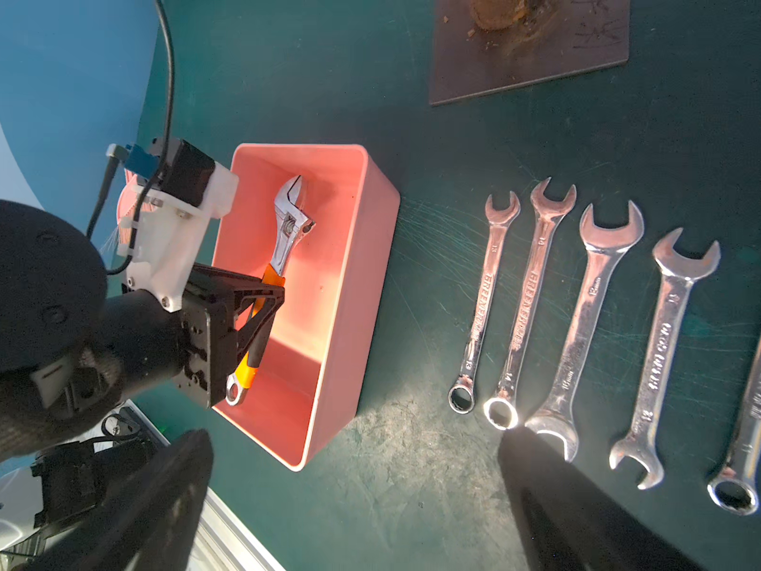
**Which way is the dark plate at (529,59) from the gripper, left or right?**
Right.

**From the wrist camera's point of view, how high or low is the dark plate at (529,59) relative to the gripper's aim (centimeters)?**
Up: 12.0 cm.

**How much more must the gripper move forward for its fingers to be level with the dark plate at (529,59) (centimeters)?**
Approximately 24.0 cm.

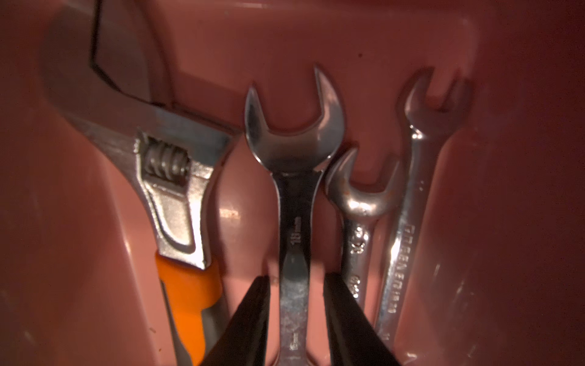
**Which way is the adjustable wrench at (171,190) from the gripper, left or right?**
Left.

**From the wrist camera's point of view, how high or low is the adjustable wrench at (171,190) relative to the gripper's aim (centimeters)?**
Up: 5.5 cm.

